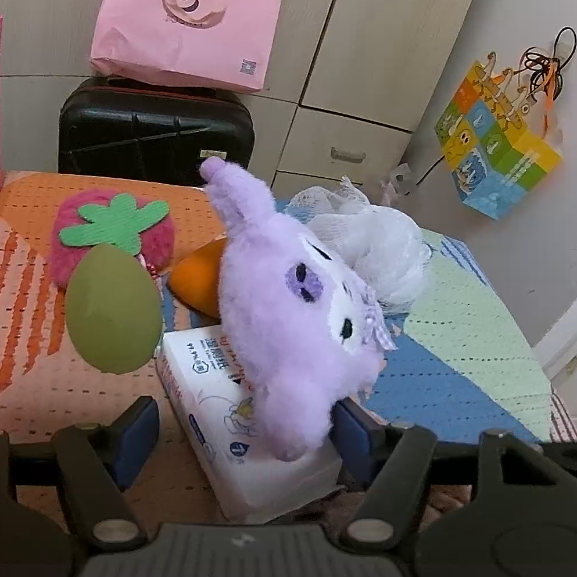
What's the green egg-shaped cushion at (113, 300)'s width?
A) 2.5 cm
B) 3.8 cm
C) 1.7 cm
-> B) 3.8 cm
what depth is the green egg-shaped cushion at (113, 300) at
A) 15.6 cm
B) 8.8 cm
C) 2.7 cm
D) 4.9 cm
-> A) 15.6 cm
